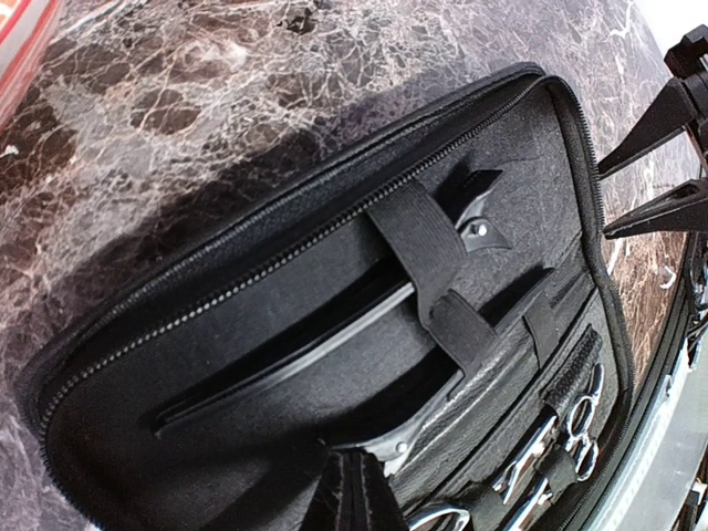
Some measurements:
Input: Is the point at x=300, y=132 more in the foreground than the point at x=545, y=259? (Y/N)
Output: Y
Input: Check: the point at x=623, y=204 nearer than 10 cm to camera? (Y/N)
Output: N
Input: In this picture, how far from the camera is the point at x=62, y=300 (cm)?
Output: Its depth is about 8.1 cm.
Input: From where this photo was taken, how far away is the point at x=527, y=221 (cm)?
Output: 13.4 cm, roughly.
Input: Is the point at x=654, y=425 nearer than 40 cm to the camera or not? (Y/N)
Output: Y
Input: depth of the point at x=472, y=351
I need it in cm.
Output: The camera is 11.6 cm from the point at x=472, y=351.
